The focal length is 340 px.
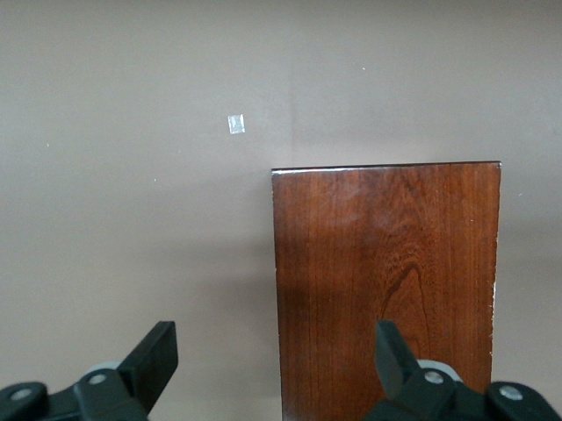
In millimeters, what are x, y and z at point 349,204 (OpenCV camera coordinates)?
(73, -10, 375)

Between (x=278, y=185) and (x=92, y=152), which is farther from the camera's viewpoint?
(x=92, y=152)

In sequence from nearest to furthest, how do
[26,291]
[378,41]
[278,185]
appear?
1. [278,185]
2. [378,41]
3. [26,291]

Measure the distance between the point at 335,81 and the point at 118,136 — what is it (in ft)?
1.215

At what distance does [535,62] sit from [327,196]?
1.561 feet

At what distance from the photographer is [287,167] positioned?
57.5cm

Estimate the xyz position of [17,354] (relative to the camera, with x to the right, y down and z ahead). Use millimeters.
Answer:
(-481, 254, 610)

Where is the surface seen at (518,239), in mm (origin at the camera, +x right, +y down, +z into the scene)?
(423, 46, 607)

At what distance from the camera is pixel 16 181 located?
0.568 meters

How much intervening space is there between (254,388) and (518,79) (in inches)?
28.15

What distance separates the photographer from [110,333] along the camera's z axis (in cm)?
60.9

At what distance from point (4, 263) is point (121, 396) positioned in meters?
0.655

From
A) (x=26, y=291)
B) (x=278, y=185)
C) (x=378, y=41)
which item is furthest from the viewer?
(x=26, y=291)

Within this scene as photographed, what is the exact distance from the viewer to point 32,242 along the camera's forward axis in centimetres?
58.3

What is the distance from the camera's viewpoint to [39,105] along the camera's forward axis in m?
0.552

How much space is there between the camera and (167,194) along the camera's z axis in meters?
0.577

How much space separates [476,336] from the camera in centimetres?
39.9

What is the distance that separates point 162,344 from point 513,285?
0.678 meters

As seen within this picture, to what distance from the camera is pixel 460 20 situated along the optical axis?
1.803 feet

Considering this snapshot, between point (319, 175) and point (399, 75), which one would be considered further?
point (399, 75)

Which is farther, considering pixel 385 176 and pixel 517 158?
pixel 517 158

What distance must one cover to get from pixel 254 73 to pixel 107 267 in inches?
16.40

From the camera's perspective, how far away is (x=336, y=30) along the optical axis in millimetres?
547
